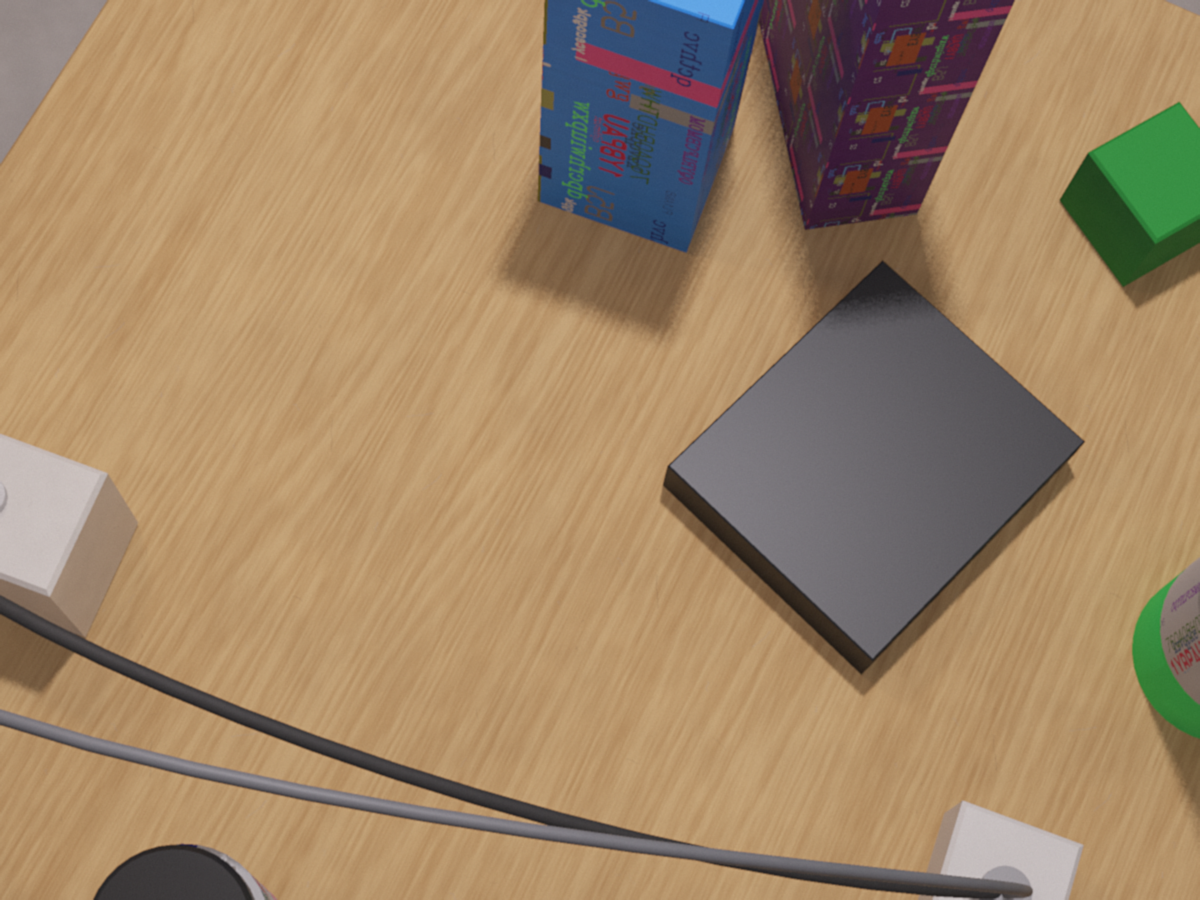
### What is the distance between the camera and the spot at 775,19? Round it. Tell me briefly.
Its depth is about 36 inches.

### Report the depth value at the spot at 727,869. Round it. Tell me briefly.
Looks like 33 inches.

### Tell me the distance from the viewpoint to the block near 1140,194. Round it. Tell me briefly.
I'd estimate 35 inches.

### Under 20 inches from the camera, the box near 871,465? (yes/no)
No.

